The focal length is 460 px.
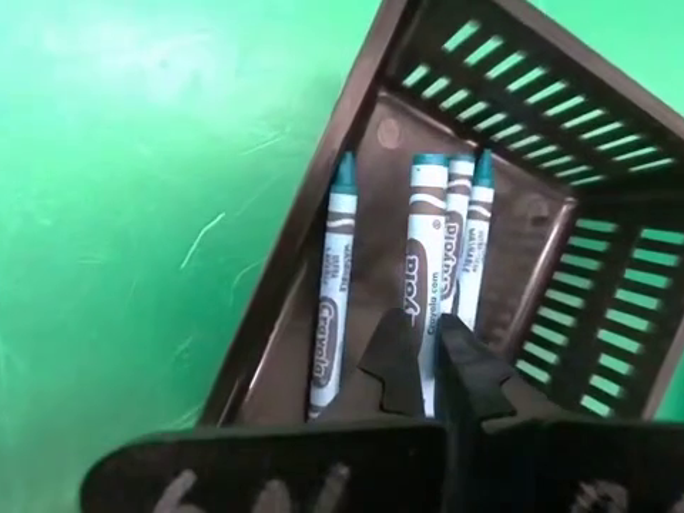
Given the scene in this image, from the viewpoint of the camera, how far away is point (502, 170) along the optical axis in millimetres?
154

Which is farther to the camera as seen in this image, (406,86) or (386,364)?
(406,86)

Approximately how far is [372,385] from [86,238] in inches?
3.86

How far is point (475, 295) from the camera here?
14.1cm

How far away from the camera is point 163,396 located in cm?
13.9

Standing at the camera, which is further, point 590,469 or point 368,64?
point 368,64

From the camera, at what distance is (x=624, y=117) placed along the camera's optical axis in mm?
112

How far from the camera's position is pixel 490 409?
62 mm

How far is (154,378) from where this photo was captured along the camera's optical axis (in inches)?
5.44

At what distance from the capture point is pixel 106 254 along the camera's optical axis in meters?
0.132

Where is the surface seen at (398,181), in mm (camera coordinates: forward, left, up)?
(147, -18, 24)

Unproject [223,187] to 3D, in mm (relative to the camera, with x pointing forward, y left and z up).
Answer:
(135, 34, 20)

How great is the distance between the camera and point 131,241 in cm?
13.3

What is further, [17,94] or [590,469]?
[17,94]

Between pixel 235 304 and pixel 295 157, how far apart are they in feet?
0.154

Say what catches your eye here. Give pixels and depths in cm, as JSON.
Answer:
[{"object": "black tray", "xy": [589, 244], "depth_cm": 15.2}]

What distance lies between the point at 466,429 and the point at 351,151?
0.313 ft
